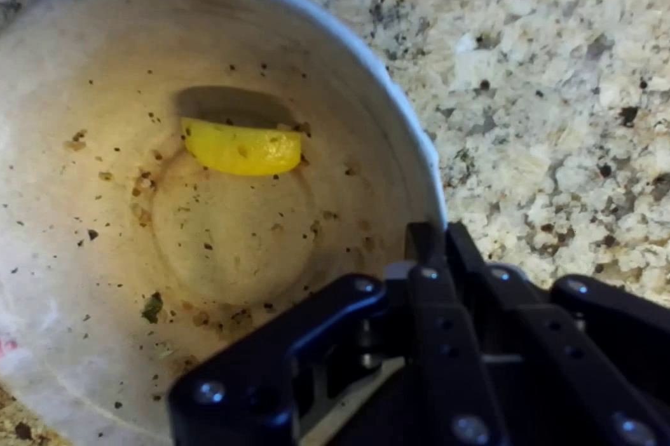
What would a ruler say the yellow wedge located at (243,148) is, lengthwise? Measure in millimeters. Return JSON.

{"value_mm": 52}

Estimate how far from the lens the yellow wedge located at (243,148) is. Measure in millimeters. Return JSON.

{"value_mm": 200}

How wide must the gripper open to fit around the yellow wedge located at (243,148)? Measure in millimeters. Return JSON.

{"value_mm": 22}

